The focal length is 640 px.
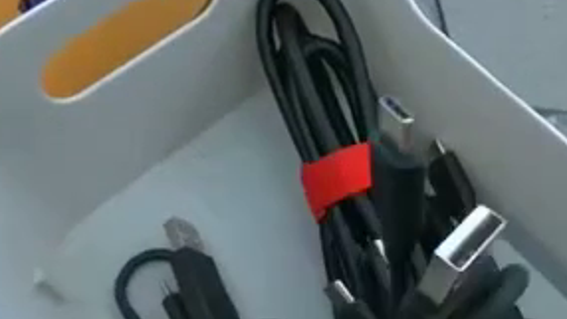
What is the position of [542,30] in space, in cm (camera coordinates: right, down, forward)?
(54.3, -26.7, 135.3)

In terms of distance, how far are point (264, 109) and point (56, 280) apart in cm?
9.1

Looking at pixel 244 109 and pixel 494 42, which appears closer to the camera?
pixel 244 109

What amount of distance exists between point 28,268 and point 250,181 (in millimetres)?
75

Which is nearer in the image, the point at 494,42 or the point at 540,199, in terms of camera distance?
the point at 540,199

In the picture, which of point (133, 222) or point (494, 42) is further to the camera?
point (494, 42)

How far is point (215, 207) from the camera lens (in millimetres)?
216

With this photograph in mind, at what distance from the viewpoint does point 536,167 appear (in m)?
0.18

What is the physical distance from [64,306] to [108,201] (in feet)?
0.12

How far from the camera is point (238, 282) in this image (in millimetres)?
203

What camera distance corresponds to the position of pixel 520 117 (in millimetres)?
176

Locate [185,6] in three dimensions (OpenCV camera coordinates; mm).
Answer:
(-28, -43, 193)

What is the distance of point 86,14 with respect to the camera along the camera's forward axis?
168 millimetres

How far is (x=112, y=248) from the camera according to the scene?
0.21 m

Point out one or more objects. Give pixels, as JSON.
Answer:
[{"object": "red tie", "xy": [336, 175]}]

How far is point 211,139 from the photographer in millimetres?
227

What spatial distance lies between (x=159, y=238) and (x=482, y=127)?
10.8 centimetres

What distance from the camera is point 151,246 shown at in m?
0.21
